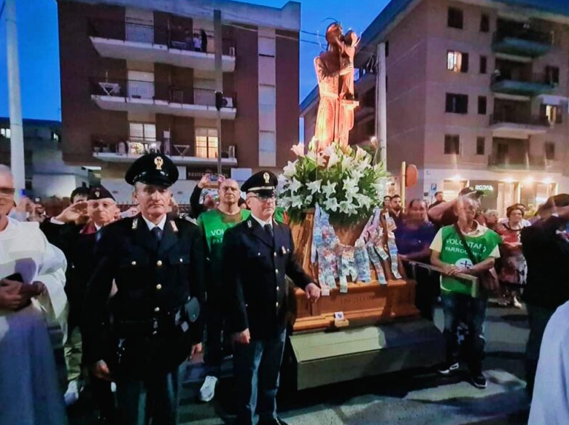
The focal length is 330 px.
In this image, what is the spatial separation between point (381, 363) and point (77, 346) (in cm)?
282

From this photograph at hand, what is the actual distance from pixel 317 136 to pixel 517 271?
4.91 metres

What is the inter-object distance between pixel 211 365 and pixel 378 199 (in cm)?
238

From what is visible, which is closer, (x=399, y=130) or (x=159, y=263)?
(x=159, y=263)

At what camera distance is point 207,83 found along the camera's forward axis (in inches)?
700

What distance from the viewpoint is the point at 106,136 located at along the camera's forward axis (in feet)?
53.1

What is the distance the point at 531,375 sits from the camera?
2.97 metres

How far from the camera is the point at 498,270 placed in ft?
20.2

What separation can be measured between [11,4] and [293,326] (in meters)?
7.24

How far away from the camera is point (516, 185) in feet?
63.7

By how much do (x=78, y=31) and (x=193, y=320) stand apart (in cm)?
1917

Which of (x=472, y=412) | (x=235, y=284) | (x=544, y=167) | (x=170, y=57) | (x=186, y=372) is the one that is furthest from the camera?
(x=544, y=167)

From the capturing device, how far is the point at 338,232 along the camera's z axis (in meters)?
3.17

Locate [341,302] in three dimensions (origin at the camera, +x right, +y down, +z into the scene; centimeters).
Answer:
(52, 83, 300)

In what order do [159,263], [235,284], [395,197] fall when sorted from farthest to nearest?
[395,197] > [235,284] > [159,263]

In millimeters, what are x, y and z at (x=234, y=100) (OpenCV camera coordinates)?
(-2689, -5973, 17722)

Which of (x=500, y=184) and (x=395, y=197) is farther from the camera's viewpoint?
(x=500, y=184)

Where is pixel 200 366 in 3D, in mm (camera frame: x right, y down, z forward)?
(-914, 1684, 3542)

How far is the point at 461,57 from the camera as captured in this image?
1855cm

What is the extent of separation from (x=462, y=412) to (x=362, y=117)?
940 inches

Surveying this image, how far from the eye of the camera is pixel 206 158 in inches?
672

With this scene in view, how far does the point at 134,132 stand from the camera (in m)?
16.7

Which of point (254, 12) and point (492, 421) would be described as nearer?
point (492, 421)
